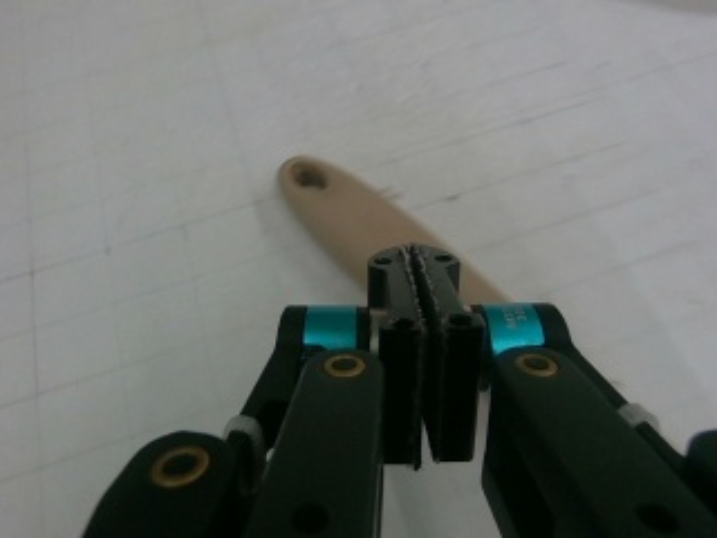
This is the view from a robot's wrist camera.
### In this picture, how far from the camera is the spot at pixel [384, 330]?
75 millimetres

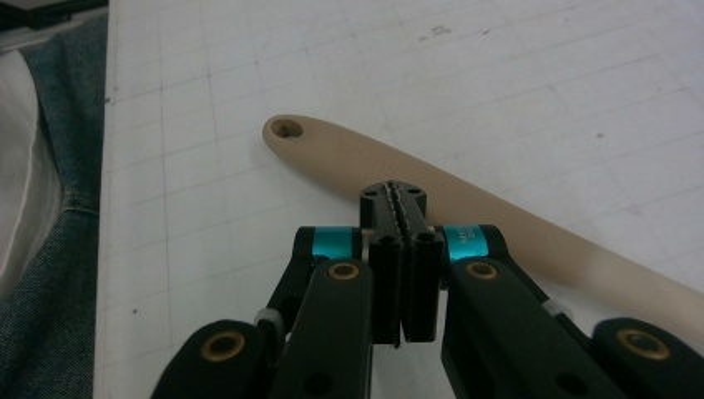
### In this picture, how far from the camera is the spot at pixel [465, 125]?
147 millimetres

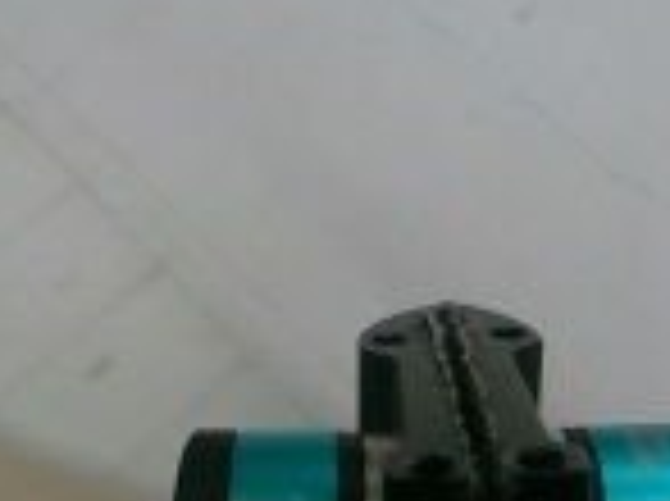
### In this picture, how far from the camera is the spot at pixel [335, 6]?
167 millimetres

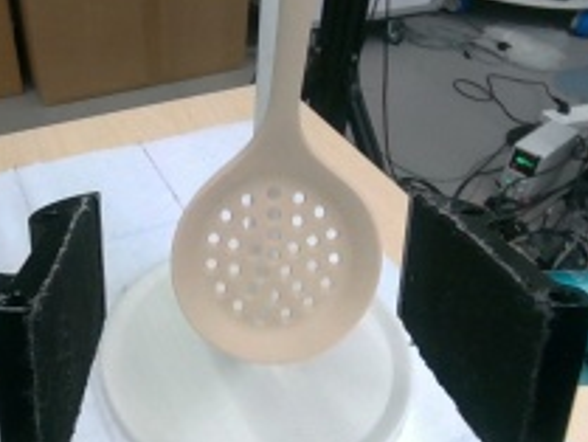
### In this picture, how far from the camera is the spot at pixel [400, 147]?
1906 millimetres

